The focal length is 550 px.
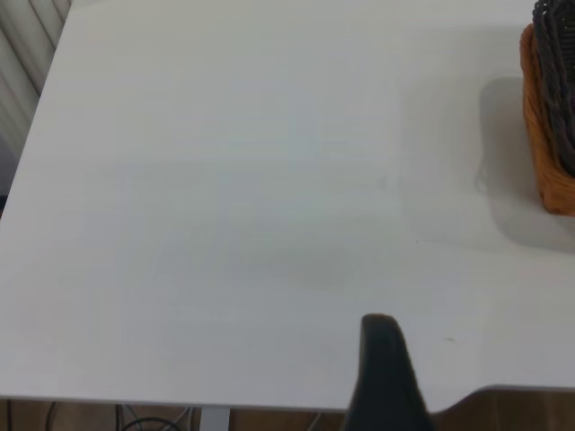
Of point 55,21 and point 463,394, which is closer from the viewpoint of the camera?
point 463,394

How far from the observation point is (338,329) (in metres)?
0.48

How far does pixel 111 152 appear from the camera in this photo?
0.56 m

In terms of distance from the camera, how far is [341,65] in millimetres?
616

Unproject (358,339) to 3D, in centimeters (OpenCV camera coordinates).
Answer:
(5.5, 10.1, 47.2)

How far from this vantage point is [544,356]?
1.528ft

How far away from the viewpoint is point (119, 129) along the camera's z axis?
571mm

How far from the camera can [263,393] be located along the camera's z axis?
17.72 inches

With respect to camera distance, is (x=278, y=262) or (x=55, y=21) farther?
(x=55, y=21)

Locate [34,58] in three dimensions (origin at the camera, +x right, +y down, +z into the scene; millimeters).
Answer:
(-307, -194, 660)

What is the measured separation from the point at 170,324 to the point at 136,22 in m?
0.37

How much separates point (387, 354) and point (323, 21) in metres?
0.60

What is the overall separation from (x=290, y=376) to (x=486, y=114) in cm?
34.3

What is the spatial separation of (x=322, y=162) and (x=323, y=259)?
10.7cm

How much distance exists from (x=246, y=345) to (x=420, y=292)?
16.1cm

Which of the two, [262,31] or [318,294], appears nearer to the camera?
[318,294]

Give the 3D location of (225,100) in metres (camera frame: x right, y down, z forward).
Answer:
(-0.072, -0.131, 0.591)

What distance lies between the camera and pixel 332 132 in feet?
1.88

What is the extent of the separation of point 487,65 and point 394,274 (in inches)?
10.98

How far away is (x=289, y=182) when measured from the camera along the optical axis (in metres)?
0.55

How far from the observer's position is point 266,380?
0.46 meters
